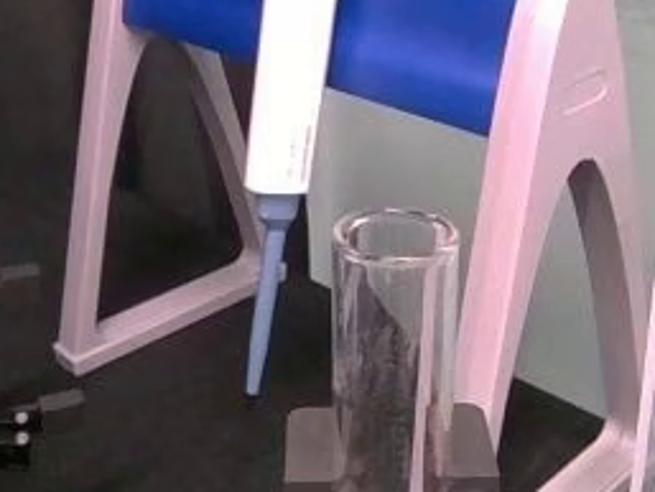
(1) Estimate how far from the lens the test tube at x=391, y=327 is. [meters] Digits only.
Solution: 0.14
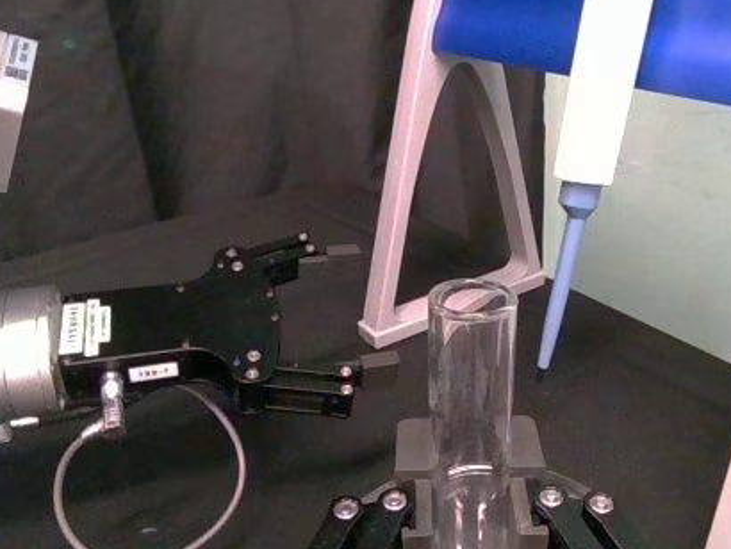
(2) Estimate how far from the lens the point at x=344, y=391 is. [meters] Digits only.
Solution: 0.34
